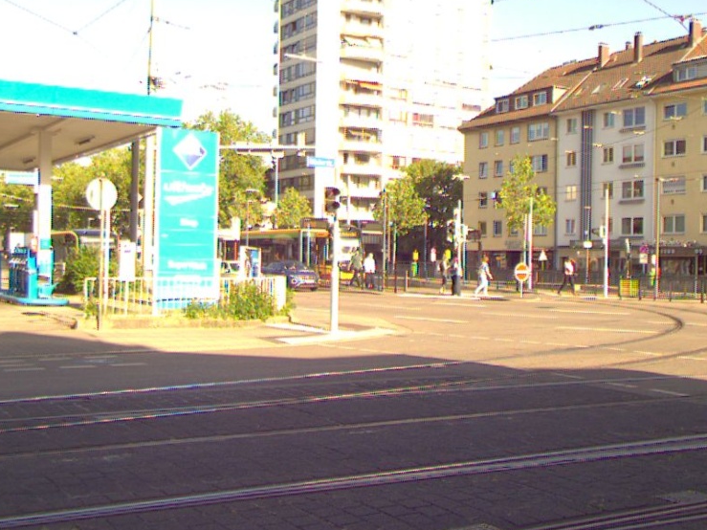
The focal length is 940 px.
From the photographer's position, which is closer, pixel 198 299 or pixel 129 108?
pixel 198 299

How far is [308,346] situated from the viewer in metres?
14.6

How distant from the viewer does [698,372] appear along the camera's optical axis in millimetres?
11621

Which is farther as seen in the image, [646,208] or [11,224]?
[646,208]

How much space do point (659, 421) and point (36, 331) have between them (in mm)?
11249

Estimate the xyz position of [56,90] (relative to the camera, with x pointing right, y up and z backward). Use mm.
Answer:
(-7155, 4036, -22334)

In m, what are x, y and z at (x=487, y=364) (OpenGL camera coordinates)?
(1.68, -1.22, -12.03)

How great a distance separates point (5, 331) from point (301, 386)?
8.05 m

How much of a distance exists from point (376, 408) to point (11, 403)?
3.26 meters

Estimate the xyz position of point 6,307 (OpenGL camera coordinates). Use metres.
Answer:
(-8.06, -0.94, -21.48)

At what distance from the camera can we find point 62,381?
9743 millimetres

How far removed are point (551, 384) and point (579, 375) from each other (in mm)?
996

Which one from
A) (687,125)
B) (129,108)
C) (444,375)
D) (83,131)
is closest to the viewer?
(444,375)

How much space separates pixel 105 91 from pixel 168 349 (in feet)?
35.3

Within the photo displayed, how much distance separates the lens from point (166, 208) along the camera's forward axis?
1955 cm

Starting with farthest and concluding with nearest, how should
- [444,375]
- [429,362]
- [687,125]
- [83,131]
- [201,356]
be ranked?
1. [687,125]
2. [83,131]
3. [201,356]
4. [429,362]
5. [444,375]

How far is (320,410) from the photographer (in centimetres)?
823

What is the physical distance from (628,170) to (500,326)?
59460mm

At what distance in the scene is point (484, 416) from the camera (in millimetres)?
7988

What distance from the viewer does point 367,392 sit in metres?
9.29

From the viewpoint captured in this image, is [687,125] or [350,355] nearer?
[350,355]

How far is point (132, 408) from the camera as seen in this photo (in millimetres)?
8081

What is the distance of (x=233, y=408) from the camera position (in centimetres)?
817
